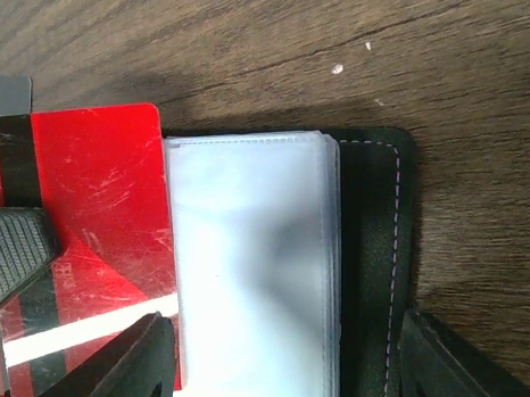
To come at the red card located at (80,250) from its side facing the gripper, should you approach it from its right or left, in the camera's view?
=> Right
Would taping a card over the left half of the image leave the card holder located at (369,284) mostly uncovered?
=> Yes
